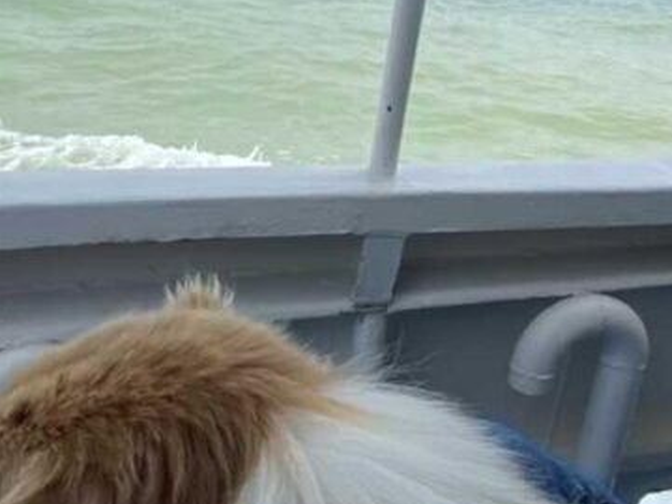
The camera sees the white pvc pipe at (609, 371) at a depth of 50.1 inches.
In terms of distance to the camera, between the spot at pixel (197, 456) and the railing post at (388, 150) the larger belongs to the railing post at (388, 150).
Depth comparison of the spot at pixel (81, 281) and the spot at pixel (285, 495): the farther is the spot at pixel (81, 281).
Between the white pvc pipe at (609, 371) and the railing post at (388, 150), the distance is 14.1 inches.
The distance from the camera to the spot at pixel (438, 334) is 51.7 inches.
